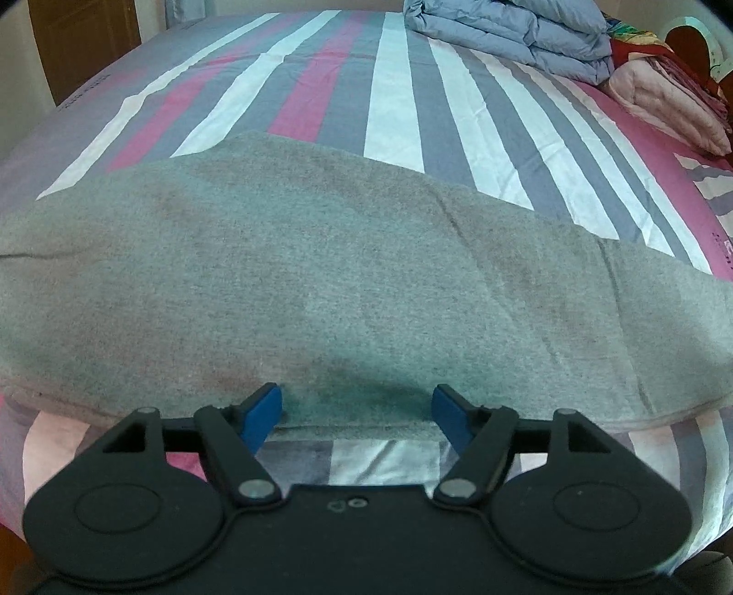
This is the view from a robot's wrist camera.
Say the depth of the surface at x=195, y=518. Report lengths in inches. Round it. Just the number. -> 2
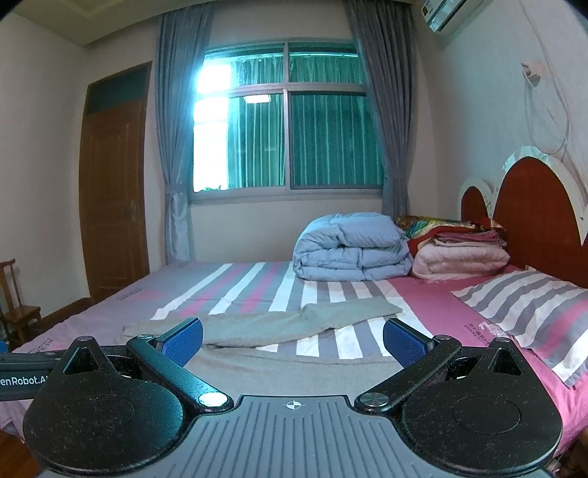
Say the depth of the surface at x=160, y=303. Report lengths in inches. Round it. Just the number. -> 39
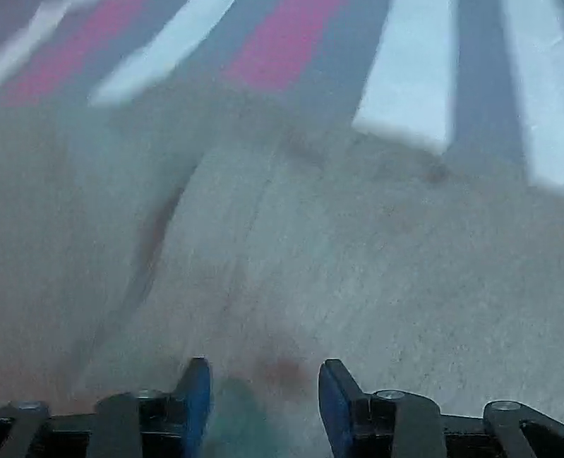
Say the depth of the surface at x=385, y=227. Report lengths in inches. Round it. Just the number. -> 8
